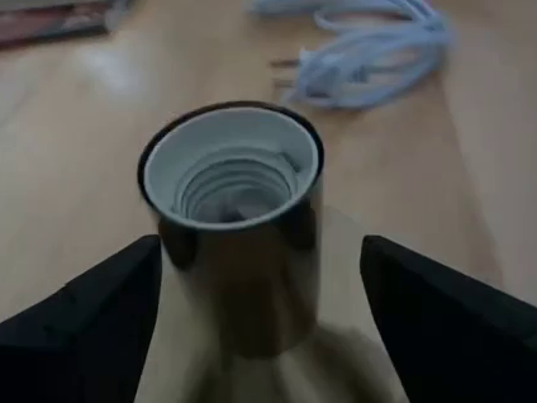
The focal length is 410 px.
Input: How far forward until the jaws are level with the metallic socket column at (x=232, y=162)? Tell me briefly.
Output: The approach-axis offset between the TCP and the metallic socket column at (x=232, y=162) is 0.016 meters.
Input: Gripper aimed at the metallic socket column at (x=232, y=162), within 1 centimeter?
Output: no
